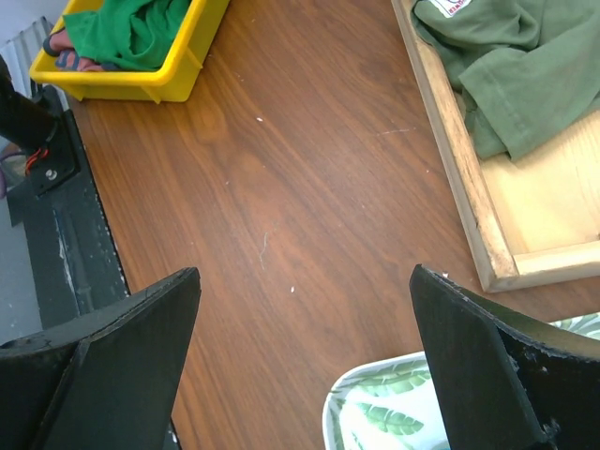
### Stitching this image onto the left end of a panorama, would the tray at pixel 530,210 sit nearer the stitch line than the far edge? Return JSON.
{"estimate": "yes"}

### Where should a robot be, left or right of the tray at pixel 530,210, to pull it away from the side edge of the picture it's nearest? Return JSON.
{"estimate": "left"}

